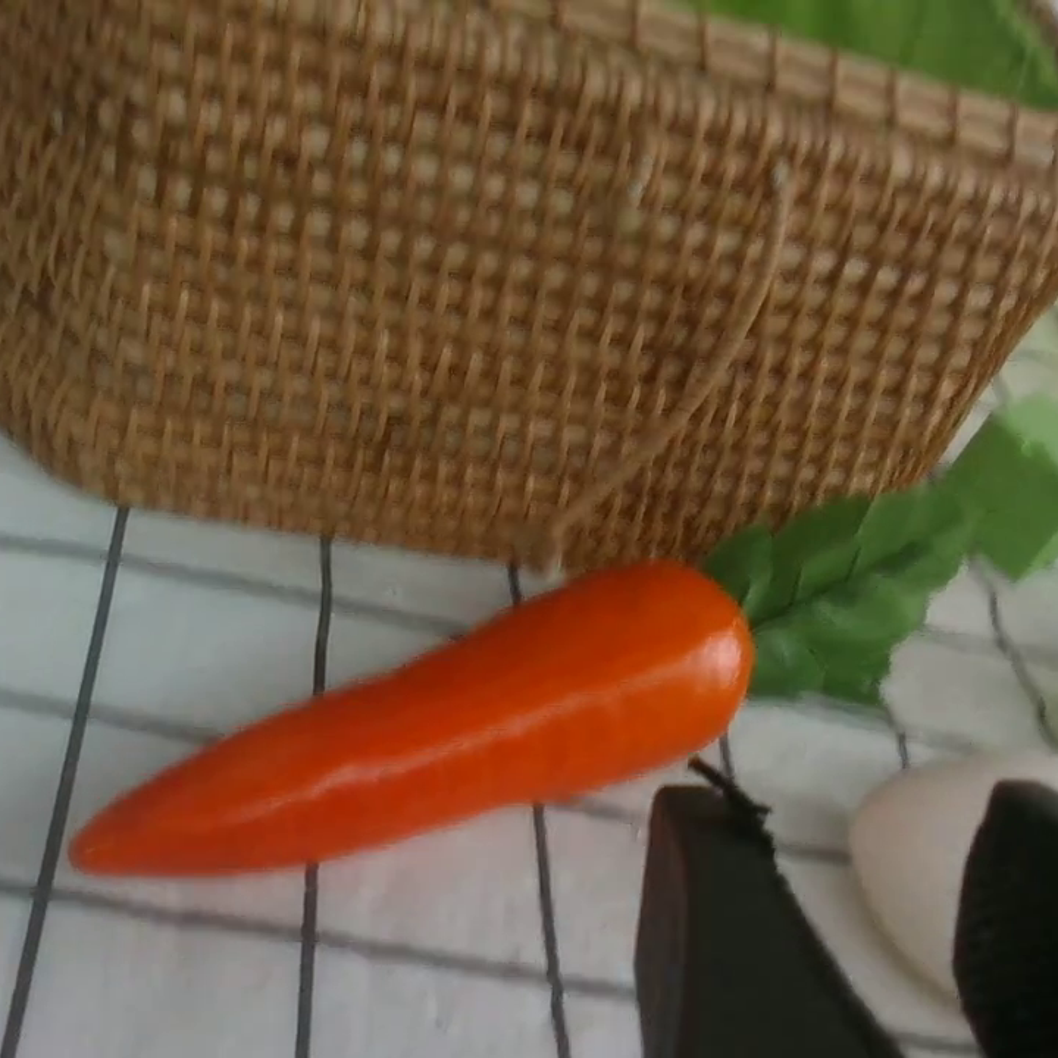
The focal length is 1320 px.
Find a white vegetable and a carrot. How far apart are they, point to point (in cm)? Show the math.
White vegetable: pixel (907, 880), depth ≈ 26.9 cm
Carrot: pixel (451, 720), depth ≈ 25.2 cm
Offset in the image plane ≈ 9.9 cm
Depth offset = 26.9 - 25.2 = 1.7 cm
Total distance = √(offset in the image plane² + depth offset²) = √(9.9² + 1.7²) = 10.0 cm
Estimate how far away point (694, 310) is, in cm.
27.9
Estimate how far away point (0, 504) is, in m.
0.293
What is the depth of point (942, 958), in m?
0.261
